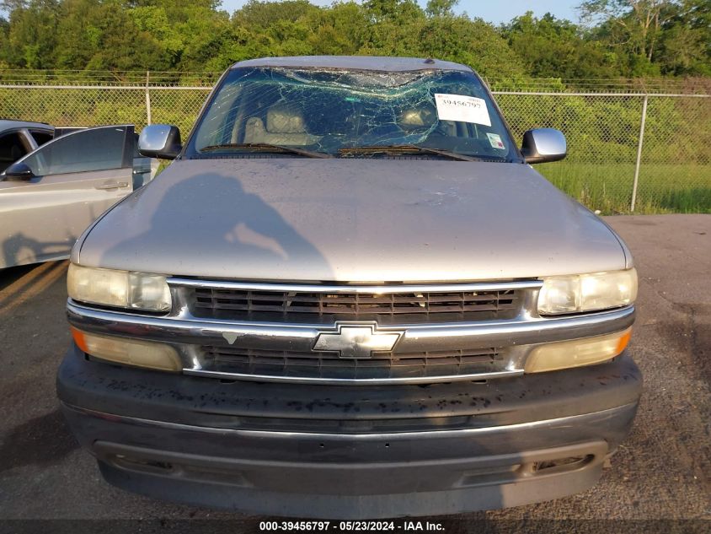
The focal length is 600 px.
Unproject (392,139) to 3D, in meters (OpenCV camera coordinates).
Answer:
(0.21, -0.71, 3.32)

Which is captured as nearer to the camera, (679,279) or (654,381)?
(654,381)

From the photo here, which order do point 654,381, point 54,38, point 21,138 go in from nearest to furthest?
point 654,381 < point 21,138 < point 54,38

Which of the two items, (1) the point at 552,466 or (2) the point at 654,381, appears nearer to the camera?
(1) the point at 552,466

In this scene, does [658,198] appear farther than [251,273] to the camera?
Yes

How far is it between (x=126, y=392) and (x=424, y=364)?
1051mm

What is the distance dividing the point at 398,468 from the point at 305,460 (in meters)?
0.31

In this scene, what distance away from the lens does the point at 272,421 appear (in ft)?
6.59

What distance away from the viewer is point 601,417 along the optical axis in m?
2.12

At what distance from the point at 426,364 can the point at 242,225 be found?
86 cm

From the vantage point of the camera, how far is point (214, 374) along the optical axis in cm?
212

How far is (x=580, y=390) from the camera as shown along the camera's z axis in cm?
212

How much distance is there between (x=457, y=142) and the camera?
3359 millimetres

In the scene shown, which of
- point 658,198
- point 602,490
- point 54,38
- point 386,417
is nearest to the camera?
point 386,417

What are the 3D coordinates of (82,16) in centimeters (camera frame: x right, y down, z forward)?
(-1402, -1287, 3064)

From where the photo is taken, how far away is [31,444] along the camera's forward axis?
3.15 meters

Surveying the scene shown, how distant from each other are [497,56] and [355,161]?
67.5ft

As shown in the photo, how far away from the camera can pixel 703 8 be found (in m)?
34.1

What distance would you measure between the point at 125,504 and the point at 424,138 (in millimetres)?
2380

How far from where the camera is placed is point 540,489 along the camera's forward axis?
2175 millimetres

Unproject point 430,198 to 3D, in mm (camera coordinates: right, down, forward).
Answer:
(316, -289, 2523)

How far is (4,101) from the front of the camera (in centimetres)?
1112

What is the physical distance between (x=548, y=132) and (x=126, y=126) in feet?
15.4
